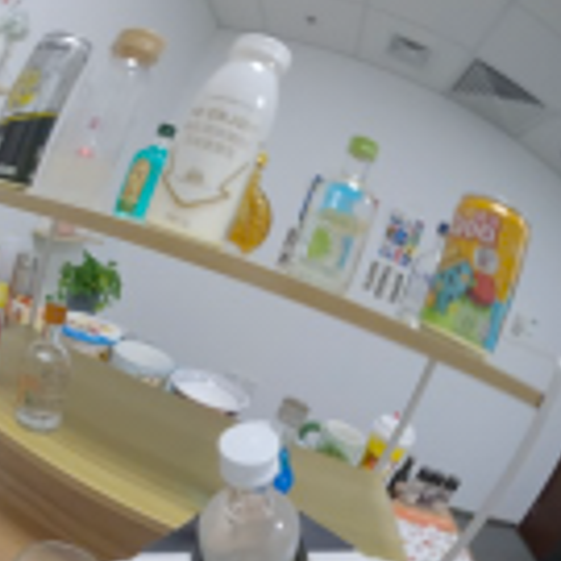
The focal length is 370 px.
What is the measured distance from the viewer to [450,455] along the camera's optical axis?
78.04 inches

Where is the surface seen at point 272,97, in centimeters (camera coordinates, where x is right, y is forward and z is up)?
(-0.2, 20.9, 11.7)

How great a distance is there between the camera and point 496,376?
16.9 centimetres

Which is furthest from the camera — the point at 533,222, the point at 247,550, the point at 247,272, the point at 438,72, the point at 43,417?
the point at 533,222

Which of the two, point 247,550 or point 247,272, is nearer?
point 247,550

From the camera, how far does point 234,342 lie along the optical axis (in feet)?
6.712

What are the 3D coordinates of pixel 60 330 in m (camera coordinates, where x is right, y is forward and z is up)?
(-0.153, 0.219, -0.030)

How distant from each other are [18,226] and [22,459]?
3.797ft

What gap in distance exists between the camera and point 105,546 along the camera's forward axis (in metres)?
0.272

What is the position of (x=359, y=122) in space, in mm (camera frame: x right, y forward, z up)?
(483, 1995, 958)

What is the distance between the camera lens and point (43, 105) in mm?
216

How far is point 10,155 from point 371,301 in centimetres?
193.5

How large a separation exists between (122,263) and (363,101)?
177.9 centimetres

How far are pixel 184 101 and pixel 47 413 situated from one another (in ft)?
7.399

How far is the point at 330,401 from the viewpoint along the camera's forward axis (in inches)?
79.49

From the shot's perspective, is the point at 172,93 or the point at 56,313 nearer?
the point at 56,313

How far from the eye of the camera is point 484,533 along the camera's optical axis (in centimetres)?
176.1

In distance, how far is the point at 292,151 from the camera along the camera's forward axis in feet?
6.608

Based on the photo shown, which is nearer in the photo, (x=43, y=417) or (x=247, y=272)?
(x=247, y=272)

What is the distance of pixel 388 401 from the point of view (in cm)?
200.0

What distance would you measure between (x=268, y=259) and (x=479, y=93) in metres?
1.702

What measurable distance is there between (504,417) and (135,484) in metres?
2.495

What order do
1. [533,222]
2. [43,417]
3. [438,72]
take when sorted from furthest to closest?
[533,222]
[438,72]
[43,417]
